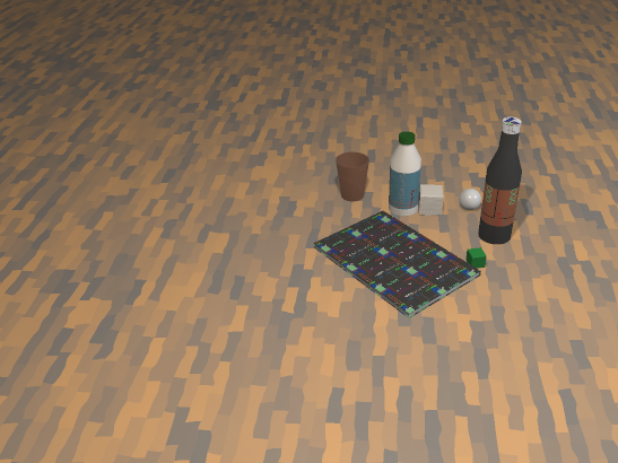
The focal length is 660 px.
I'd like the distance from the camera to the ball at [470, 199].
=> 124.5 cm
How far does the cube at [476, 258] lie from the point of view of this shot?
=> 110.7 cm
Would the spot at [415, 294] be more than 50 cm from the camera in this shot?
=> yes
